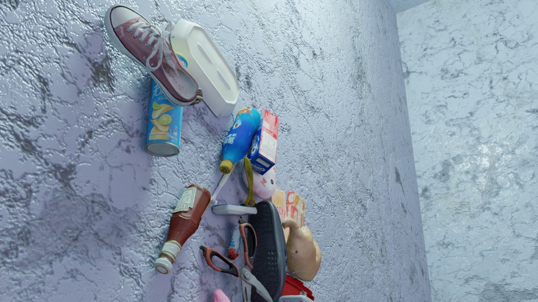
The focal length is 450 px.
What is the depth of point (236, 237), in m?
1.040
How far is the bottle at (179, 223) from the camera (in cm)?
89.7
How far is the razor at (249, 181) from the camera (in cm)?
111.4
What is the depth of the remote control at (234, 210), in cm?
106.9
